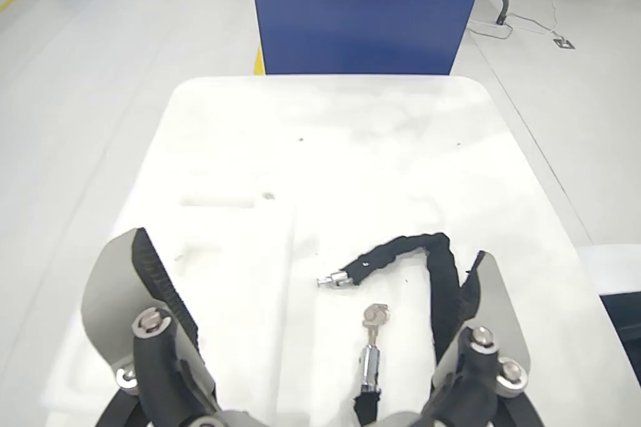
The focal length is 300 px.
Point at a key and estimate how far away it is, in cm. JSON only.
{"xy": [377, 314], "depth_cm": 32.9}
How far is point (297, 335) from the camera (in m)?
0.32
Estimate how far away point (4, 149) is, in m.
1.32
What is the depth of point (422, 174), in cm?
44.5
